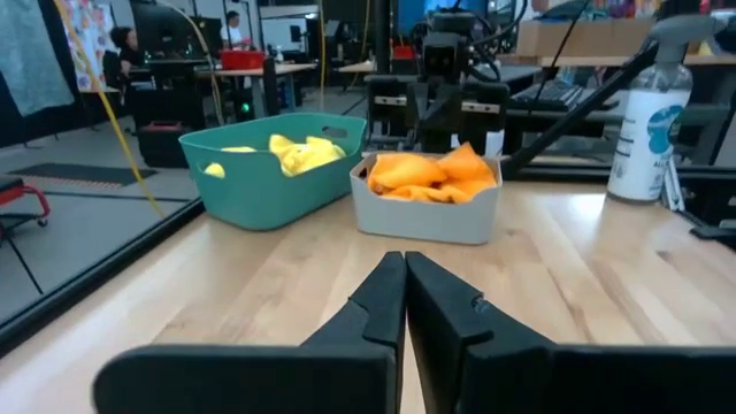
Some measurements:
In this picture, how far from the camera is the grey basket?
19 in
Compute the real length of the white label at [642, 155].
6 in
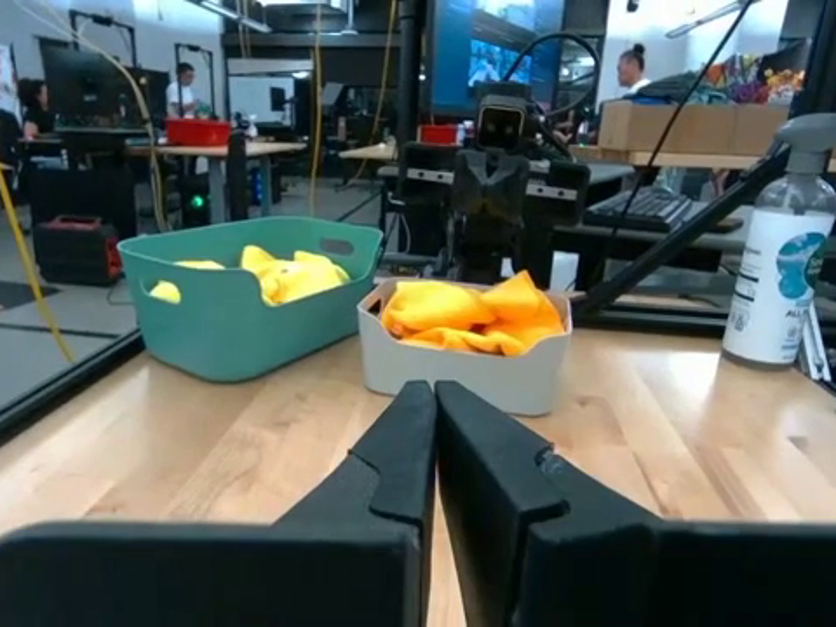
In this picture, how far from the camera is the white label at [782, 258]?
23 in
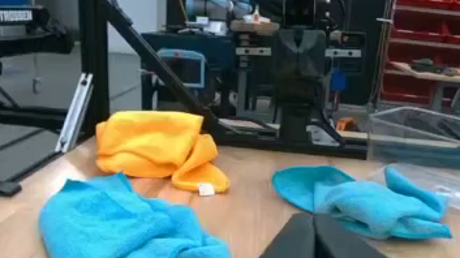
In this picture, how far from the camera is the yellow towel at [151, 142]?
24 in
